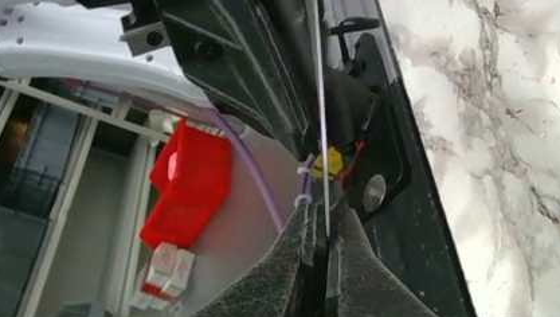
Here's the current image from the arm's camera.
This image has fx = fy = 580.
The distance from the camera to point (x=375, y=2) is 57.7 cm.
The distance between the lens and point (x=392, y=42) is 51.8 cm.
The camera sees point (x=359, y=3) at a depth of 60.8 cm.
The range from the camera to point (x=234, y=168) is 81.9 cm.
The distance of point (x=94, y=112) from point (x=392, y=42) is about 237.1 cm.
Looking through the camera, point (x=85, y=200) is about 261.3 cm away.
